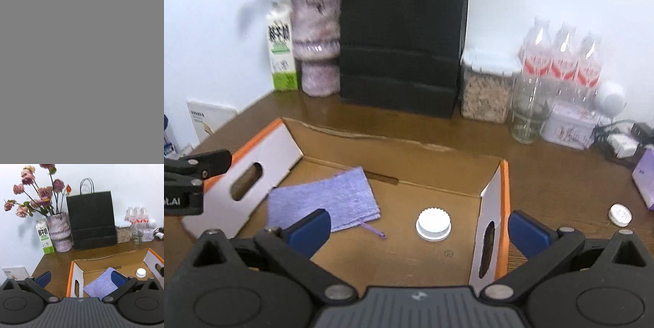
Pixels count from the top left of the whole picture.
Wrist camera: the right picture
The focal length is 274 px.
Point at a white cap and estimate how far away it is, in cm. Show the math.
Position in the image: (433, 224)
Edge pixels: (415, 224), (451, 224)
Apparent size = 451 - 415 = 36 px
Actual size: about 4.2 cm
Depth = focal length * actual size / apparent size = 274 * 4.2 / 36 = 32.0 cm
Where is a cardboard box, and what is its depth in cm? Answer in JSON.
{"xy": [383, 153], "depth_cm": 37.1}
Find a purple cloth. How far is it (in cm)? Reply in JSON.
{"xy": [322, 199], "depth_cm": 33.9}
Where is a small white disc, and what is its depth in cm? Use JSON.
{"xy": [620, 214], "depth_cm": 33.5}
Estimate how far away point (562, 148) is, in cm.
49.7
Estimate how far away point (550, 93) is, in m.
0.512
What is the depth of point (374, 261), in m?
0.280
